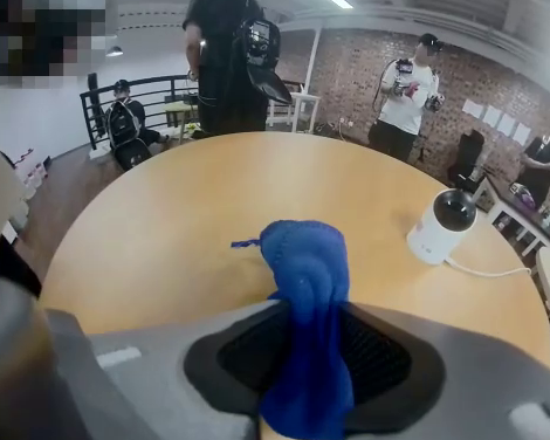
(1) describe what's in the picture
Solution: A wide-angle view over a round light-wood table with a blue fabric item held at the gripper and a white cylindrical device with a dark top on the right, with several people and a brick wall in the background.
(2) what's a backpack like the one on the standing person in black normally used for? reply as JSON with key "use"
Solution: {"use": "carrying personal belongings on the back"}
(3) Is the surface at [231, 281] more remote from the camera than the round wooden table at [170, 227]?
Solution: No
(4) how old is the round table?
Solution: Can't tell the table's age from a photo.
